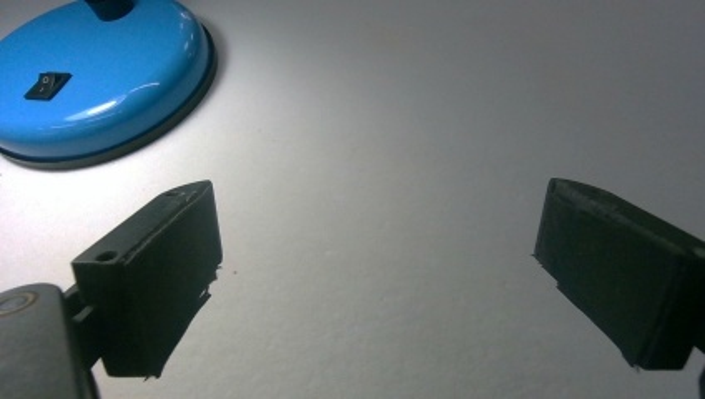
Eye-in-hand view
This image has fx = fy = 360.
Which lies at a shorter distance from the camera: the spot at (444, 339) or the small black rocker switch at pixel (47, 83)?

the spot at (444, 339)

Which lies at a shorter distance from the camera: the spot at (276, 132) or the spot at (343, 198)?

the spot at (343, 198)

How far is it from the small black rocker switch at pixel (47, 83) over to the spot at (416, 201) (cm)?

20.9 centimeters

